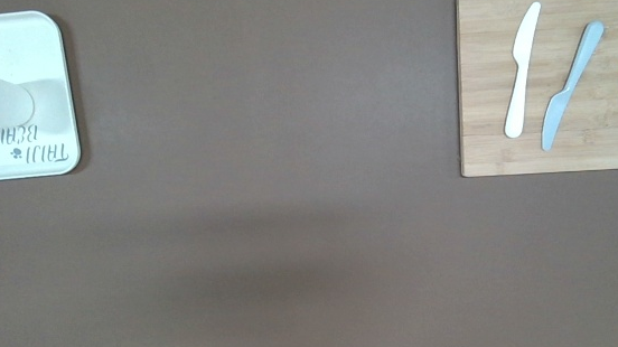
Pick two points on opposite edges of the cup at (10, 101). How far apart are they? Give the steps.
Physical span ≈ 5.6 cm
Endpoints: (10, 83), (10, 125)
Span in pixels = 125 − 83 = 42 px
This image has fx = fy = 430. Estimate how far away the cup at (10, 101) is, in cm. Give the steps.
Distance = focal length × physical span / span in pixels = 430 × 5.6 / 42 = 57.3 cm
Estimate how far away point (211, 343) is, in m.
0.636
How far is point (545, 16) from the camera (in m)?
0.557
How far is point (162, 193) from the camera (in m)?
0.611
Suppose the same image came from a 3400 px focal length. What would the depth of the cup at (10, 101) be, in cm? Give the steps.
Distance = focal length × physical span / span in pixels = 3400 × 5.6 / 42 = 453.3 cm
